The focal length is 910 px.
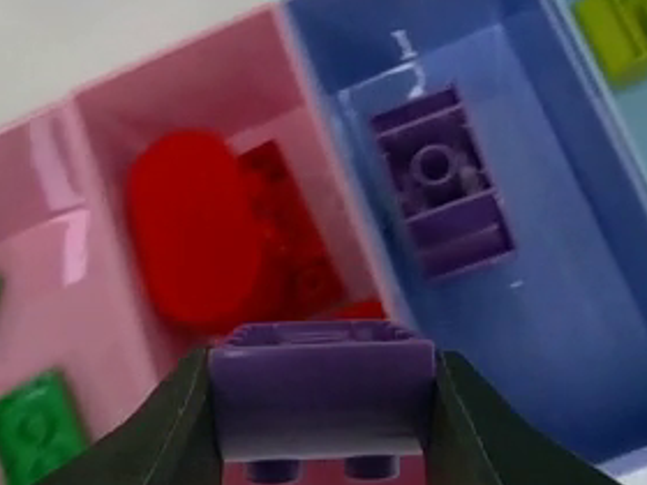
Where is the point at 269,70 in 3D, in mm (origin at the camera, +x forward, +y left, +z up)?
(313, 19, 59)

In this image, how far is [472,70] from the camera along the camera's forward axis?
0.33 metres

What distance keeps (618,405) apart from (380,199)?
0.10 meters

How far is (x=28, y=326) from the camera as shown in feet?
1.14

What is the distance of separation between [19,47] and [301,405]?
0.30m

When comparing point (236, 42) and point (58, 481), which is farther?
point (236, 42)

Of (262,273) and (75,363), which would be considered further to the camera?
(75,363)

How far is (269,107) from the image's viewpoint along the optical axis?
337mm

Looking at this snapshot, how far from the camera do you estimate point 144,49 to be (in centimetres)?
37.4

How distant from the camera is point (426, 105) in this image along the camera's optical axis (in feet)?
1.01

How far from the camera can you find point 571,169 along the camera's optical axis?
316 mm

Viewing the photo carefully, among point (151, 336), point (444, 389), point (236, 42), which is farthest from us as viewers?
point (236, 42)

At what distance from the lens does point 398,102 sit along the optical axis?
0.34 meters

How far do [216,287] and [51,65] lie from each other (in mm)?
162

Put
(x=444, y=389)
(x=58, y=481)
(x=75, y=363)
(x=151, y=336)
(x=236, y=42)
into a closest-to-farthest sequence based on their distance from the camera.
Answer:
(x=58, y=481), (x=444, y=389), (x=151, y=336), (x=236, y=42), (x=75, y=363)

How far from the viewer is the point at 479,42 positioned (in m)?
0.34

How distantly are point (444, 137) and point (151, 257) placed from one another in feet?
0.33

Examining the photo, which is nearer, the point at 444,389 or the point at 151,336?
the point at 444,389

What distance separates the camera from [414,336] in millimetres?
140

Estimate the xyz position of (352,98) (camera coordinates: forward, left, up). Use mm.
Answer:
(342, -11, 54)

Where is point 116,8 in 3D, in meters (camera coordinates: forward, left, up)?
(0.383, 0.087, 0.099)

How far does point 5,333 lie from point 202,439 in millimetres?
256

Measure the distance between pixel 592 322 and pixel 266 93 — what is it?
0.14m
